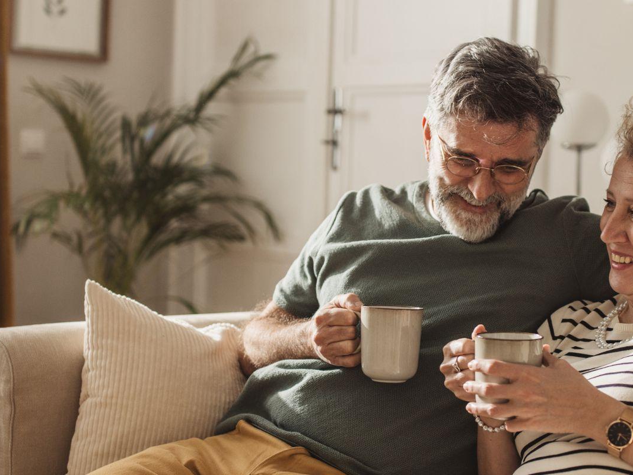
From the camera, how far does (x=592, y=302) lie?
1.60 metres

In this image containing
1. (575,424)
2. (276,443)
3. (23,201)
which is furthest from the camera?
(23,201)

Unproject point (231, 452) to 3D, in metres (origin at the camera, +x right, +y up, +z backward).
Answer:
(-0.14, -0.36, -1.56)

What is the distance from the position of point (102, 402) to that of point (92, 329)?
0.44ft

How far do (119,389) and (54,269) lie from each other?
2.10 meters

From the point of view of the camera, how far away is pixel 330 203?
3543 mm

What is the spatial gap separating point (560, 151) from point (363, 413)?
155cm

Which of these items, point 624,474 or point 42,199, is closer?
point 624,474

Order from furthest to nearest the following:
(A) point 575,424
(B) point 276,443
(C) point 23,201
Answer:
(C) point 23,201
(B) point 276,443
(A) point 575,424

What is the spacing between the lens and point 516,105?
1569 millimetres

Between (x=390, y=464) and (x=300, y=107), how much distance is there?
2.30m

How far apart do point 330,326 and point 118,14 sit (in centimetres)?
263

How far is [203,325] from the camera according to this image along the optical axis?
6.37 ft

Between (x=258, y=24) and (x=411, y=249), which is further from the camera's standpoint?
(x=258, y=24)

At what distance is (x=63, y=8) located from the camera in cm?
349

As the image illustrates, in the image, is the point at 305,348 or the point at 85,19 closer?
the point at 305,348

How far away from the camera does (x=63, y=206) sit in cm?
356

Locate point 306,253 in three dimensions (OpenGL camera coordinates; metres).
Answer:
(-0.02, -0.03, -1.83)

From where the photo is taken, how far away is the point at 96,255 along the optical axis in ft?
11.6

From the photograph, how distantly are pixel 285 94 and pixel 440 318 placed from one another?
2215 mm

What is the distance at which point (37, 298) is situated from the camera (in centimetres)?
353

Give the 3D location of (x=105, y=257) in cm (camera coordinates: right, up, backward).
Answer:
(-82, -8, -357)

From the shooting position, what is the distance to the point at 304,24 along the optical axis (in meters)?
3.58
